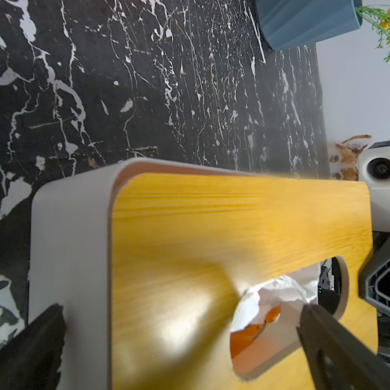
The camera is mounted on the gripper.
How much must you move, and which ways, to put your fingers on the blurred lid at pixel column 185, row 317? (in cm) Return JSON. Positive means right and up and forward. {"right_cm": 0, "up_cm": 1, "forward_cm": -1}
